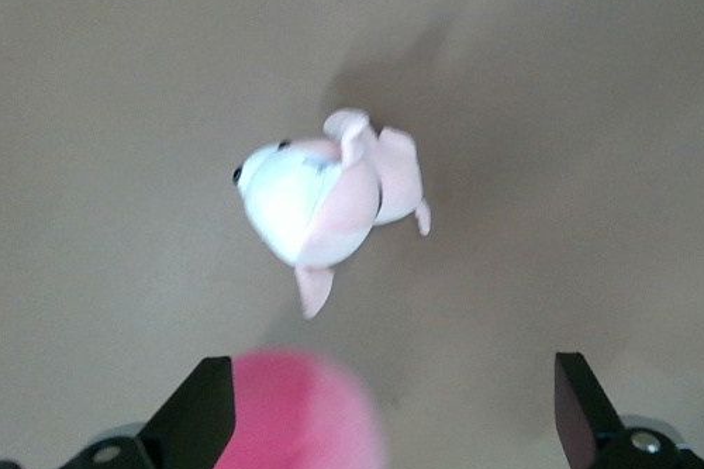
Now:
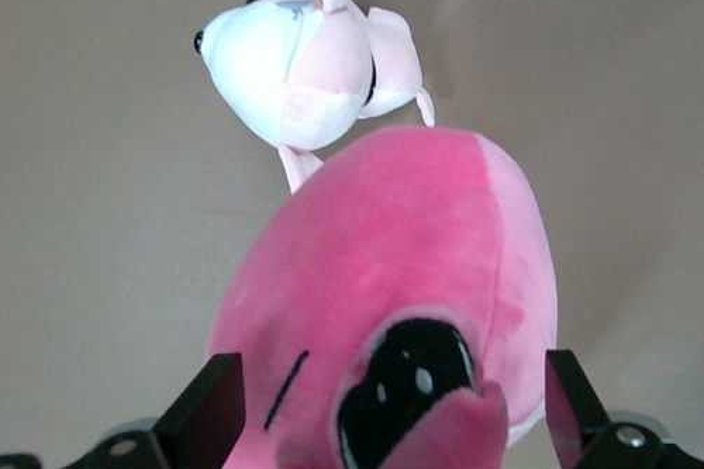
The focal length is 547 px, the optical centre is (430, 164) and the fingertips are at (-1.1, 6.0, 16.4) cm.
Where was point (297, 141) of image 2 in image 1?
[311, 264]
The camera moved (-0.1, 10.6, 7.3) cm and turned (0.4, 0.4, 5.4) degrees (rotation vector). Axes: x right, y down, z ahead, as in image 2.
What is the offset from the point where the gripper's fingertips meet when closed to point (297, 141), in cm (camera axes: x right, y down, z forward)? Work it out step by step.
Match in image 1: (311, 264)
Lens distortion: small
Corrected for the turn = (311, 264) rotated by (-0.4, -0.4, -5.4) degrees = (317, 279)
Disparity in y = 279 − 141 = 138 px
Pixels from centre = 279 − 164 = 115 px
Depth = (focal length × move down − pixels from centre × move ahead) ÷ disparity = (547 × 10.6 − 115 × 7.3) ÷ 138 = (5798.2 − 839.5) ÷ 138 = 4958.7 ÷ 138 = 35.9 cm
Right of the camera = (x − centre x) × depth ÷ focal length = (297 − 430) × 35.9 ÷ 547 = -8.7 cm
Down from the camera = (y − centre y) × depth ÷ focal length = (141 − 164) × 35.9 ÷ 547 = -1.5 cm
From the fingertips = (right, down, depth) − fingertips = (-8.7, -1.5, 35.9) − (-1.1, 6.0, 16.4) = (-7.6, -7.5, 19.5) cm
Would closing now pinch that exact spot? no
